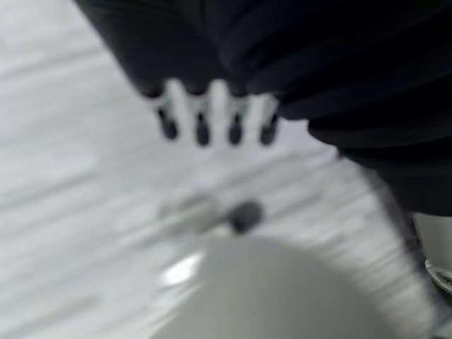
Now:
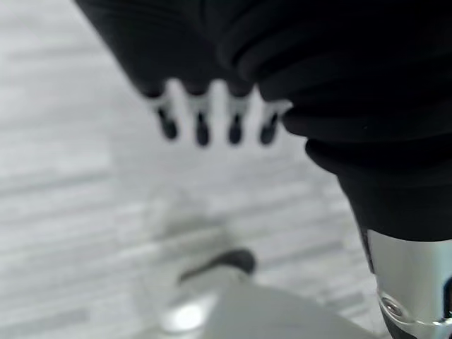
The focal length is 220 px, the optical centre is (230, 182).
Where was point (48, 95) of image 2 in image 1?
[23, 108]
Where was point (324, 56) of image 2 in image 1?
on the gripper
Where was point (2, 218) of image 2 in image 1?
[2, 229]
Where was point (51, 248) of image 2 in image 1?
[54, 248]
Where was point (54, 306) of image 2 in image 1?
[67, 299]
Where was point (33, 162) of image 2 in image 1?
[21, 173]
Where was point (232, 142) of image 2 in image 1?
on the gripper
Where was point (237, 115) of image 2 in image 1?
on the gripper
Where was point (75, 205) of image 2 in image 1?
[69, 206]
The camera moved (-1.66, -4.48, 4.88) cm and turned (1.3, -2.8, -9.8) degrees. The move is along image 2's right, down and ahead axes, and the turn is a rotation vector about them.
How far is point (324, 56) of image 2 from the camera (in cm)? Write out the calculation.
In image 1: it moves with the camera, so can't triangulate
Depth ≈ 6.2 cm
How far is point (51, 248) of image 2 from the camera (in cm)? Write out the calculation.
In image 1: (54, 248)
Lens distortion: small
With the camera's turn undone = (54, 248) rotated by (-1.3, 2.8, 9.8) degrees = (61, 222)
Parallax in y = 222 - 248 = -26 px
Pixels from centre = 222 - 182 = 40 px
Depth = (focal length · move down - pixels from centre · move ahead) / parallax = (220 · (-4.48) - 40 · 4.88) / (-26) = (-985.6 - 195.2) / (-26) = -1180.8 / (-26) = 45.4 cm
